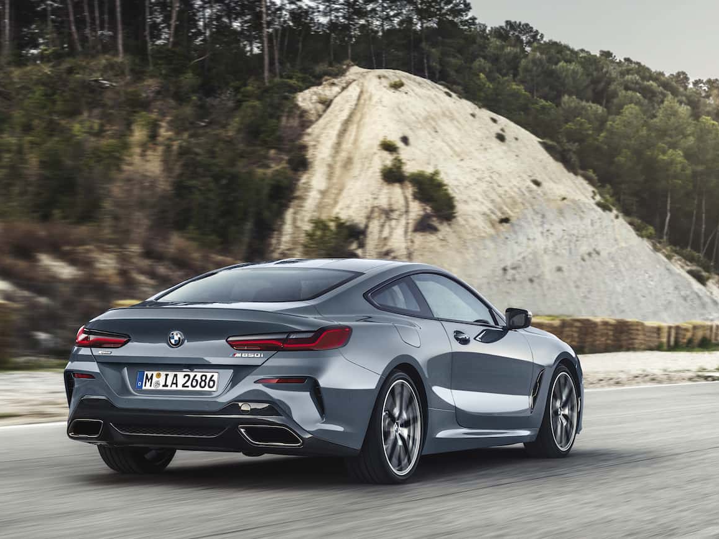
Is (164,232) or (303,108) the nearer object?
(164,232)

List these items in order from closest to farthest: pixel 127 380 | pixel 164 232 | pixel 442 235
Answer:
pixel 127 380 → pixel 164 232 → pixel 442 235

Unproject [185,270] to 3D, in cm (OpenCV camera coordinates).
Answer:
(-436, 2, 2639)

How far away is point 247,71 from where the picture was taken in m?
69.3

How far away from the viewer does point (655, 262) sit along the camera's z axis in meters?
62.7

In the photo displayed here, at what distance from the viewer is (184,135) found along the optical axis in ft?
182

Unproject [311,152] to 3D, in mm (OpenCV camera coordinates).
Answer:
(-2660, -6454, 58258)

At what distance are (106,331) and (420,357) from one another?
1934mm

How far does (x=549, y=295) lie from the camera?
54940mm

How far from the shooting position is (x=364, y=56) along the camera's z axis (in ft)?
261

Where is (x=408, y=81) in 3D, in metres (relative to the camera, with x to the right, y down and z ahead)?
(3.05, -11.64, 65.18)

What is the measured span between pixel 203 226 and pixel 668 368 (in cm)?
2635

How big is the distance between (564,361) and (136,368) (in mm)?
3916

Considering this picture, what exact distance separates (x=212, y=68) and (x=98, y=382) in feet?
207

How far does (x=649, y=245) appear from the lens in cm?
6626

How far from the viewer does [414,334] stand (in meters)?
6.69

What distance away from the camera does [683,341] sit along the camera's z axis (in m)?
35.4

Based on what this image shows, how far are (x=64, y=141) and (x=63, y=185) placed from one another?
181 inches

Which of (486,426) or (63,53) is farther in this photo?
(63,53)

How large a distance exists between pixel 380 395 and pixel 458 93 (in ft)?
213

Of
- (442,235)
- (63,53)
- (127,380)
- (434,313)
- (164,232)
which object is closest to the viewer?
(127,380)

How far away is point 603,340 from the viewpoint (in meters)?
30.8

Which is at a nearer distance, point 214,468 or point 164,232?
point 214,468
